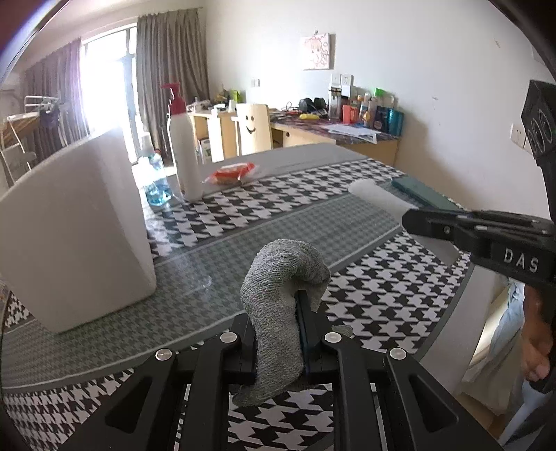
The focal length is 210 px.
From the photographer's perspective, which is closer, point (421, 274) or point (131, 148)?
point (421, 274)

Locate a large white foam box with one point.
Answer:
[73,222]

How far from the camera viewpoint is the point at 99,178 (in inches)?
4.14

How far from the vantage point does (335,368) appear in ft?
0.221

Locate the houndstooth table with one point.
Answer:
[365, 291]

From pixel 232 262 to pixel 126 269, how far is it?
113 mm

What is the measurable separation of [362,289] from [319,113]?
1255 millimetres

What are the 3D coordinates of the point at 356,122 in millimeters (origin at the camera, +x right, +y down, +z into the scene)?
(441, -681, 1033)

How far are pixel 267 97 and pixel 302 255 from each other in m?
2.171

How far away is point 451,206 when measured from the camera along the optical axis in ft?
1.038

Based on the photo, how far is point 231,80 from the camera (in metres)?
2.136

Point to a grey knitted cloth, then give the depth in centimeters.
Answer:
(278, 278), 9.8 centimeters

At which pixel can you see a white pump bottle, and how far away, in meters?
(182, 149), 0.273 meters

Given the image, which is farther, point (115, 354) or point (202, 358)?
point (115, 354)

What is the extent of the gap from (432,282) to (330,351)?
0.201 m

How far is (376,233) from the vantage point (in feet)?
0.878

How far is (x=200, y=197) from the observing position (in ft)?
1.095

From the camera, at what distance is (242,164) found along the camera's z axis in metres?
0.381

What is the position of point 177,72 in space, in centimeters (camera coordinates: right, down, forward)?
(-163.9, -273.7, 233.9)

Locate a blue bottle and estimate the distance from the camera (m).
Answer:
[155,180], 0.307 m

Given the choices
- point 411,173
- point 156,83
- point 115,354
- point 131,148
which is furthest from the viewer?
point 131,148

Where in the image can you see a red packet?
(229, 172)

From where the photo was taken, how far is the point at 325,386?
128mm
